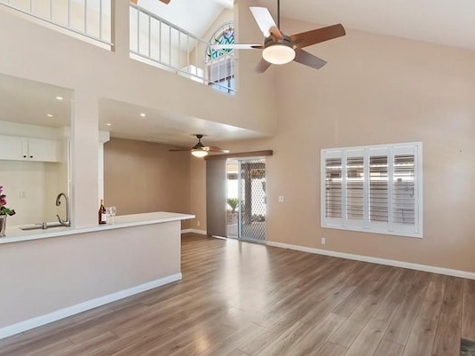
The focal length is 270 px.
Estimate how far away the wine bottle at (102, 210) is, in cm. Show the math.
Endpoints: (102, 199), (102, 224)
Physical size ≈ 31.9 cm
Size in pixels = 224 - 199 = 25 px
Distance from the camera = focal length · physical size / size in pixels = 270 · 31.9 / 25 = 344.5 cm
